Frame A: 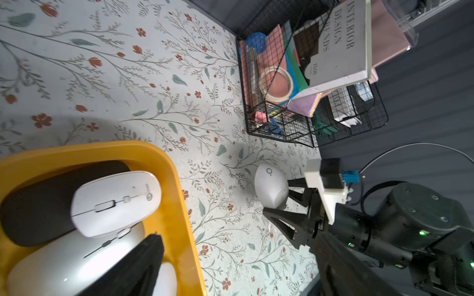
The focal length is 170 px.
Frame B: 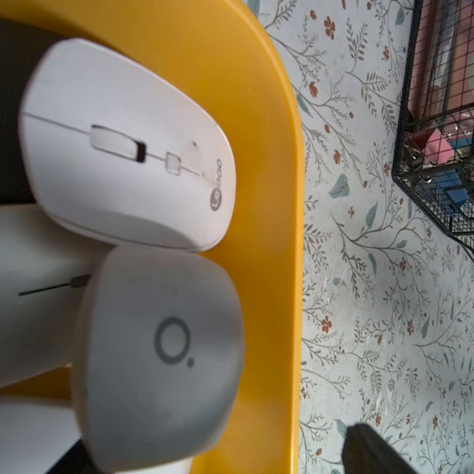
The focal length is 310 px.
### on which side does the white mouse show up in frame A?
left

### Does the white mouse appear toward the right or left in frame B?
left

